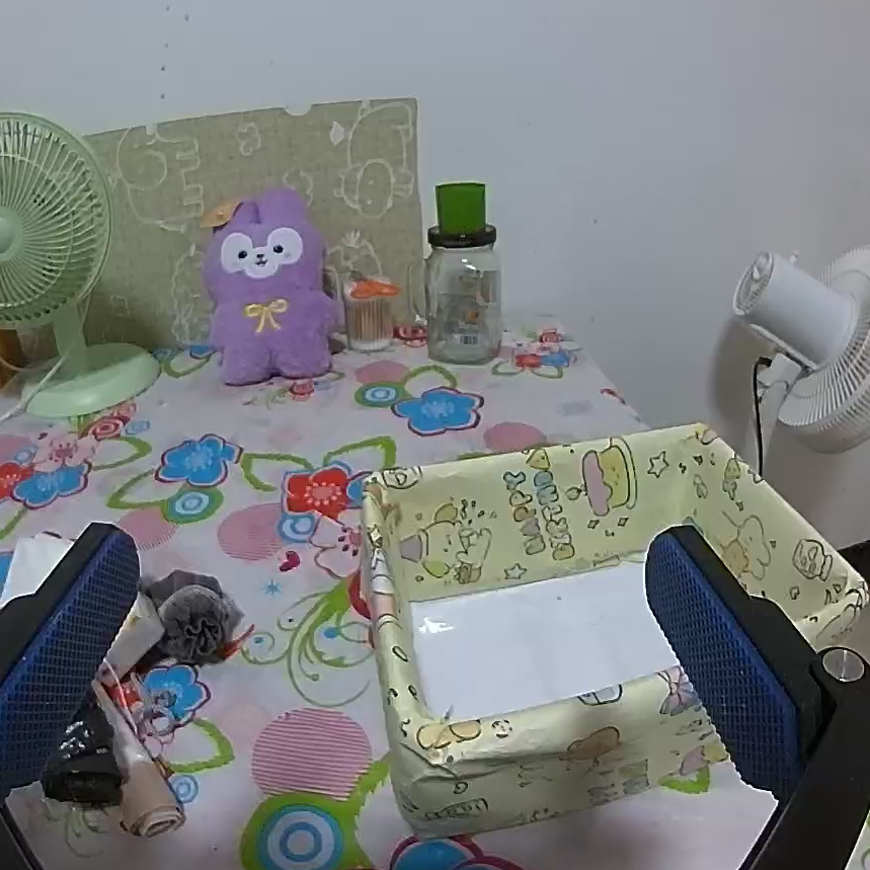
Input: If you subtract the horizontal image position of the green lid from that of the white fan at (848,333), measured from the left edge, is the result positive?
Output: yes
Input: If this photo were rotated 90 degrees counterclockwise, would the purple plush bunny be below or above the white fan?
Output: below
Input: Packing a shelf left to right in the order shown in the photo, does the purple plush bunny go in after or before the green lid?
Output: before
